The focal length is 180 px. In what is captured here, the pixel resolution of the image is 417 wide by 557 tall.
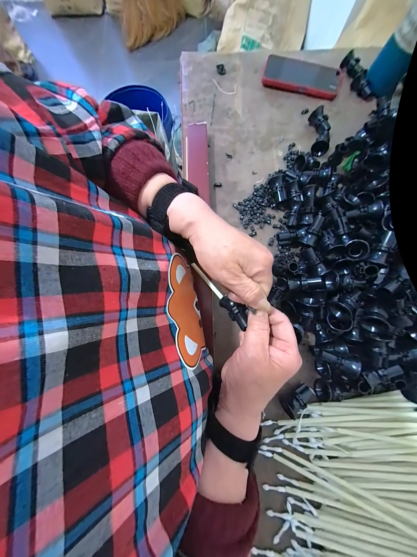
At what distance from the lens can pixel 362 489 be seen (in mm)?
234

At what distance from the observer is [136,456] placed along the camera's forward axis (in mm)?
123

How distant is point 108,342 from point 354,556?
0.393 metres

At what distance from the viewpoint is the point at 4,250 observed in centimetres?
9.6

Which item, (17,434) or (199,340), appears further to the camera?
(199,340)

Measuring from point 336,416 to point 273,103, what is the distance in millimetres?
599

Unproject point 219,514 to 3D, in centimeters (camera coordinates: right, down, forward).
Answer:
(1.0, 20.9, 16.2)

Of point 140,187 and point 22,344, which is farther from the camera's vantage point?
point 140,187

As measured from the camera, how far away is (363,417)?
25.1 cm

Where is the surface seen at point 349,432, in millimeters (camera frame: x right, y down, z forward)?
(193, 212, 250)

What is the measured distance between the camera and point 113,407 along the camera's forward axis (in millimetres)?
127

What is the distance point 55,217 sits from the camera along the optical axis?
0.370ft

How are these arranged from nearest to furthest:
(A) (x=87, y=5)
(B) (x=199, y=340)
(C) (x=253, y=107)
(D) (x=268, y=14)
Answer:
(B) (x=199, y=340) < (C) (x=253, y=107) < (D) (x=268, y=14) < (A) (x=87, y=5)

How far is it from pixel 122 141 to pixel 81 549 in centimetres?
30.4

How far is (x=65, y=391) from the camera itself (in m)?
0.109

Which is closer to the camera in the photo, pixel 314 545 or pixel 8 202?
pixel 8 202

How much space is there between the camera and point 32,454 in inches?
3.64

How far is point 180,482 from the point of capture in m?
0.152

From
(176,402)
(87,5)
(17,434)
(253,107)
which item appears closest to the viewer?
(17,434)

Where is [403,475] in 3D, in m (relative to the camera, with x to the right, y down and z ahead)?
(0.244, 0.247, 0.229)

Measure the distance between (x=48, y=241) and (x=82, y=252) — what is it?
0.065 feet

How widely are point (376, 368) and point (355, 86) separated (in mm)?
567

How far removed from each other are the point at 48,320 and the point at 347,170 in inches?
20.15
